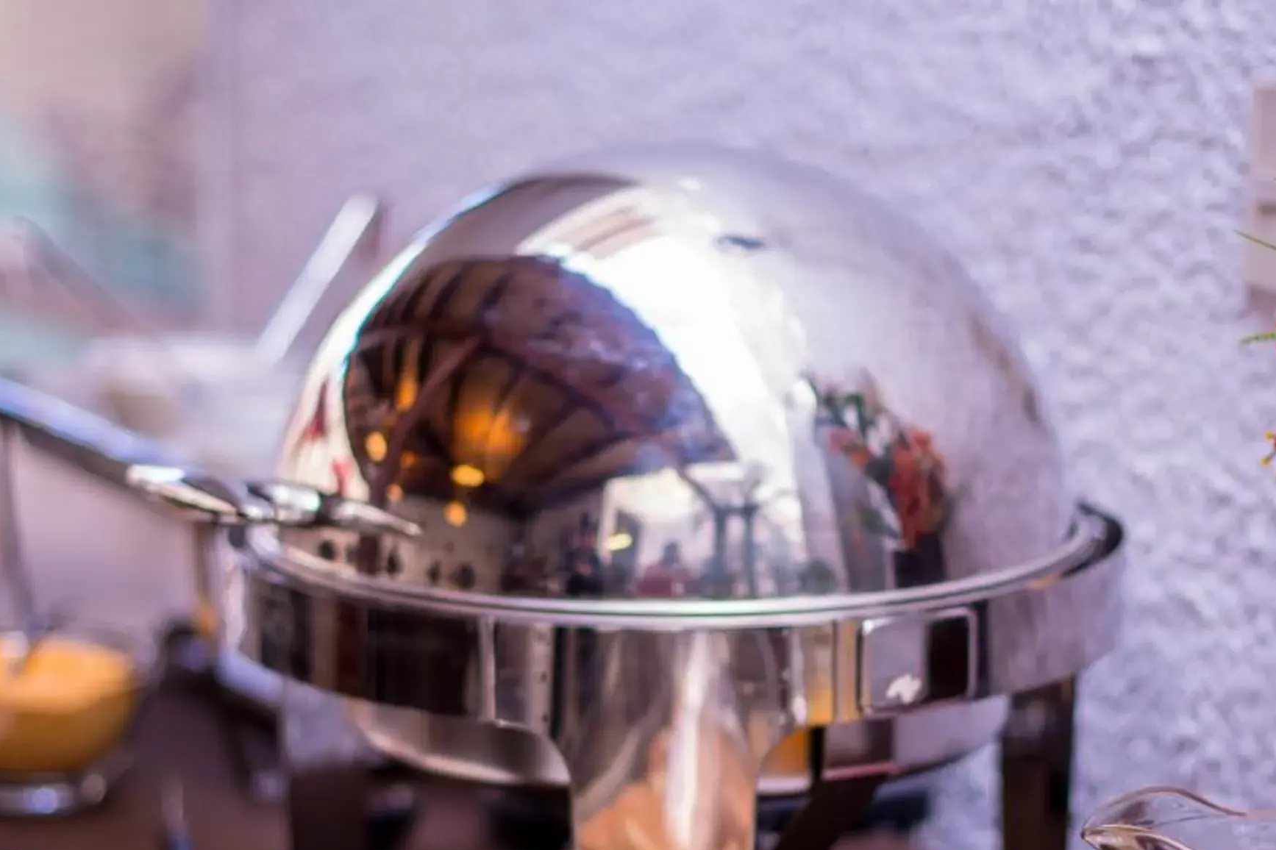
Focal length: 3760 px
Along the camera's viewing axis, the stainless steel chafing dish at <670, 530> is 1.7 m out.
Along the camera's viewing axis, the domed metal lid at <679, 402> is 1.7 m out.
Tip to tip, the domed metal lid at <679, 402> measures about 0.3 m.
